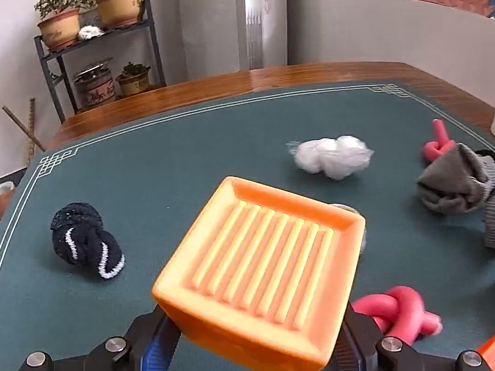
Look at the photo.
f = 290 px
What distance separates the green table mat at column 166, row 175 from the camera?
~0.319 m

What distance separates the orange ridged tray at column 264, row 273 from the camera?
~0.083 m

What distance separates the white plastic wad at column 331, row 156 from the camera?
~0.262 m

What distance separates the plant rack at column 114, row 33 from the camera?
~1.022 m

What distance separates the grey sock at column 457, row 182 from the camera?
~0.207 m

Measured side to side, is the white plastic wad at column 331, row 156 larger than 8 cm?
no

